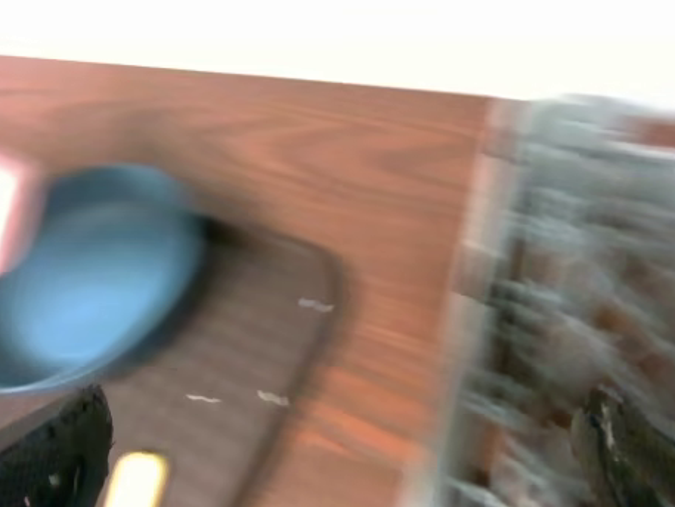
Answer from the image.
point (439, 327) ↔ point (430, 334) distance (m) = 0.008
point (508, 15) camera distance (m) = 0.387
range point (591, 294) to point (523, 411) (m) = 0.093
point (430, 334) range from camera (m) = 0.332
measured depth of point (523, 411) (m) = 0.281
point (504, 48) camera distance (m) = 0.411
point (439, 327) depth (from camera) (m) = 0.334
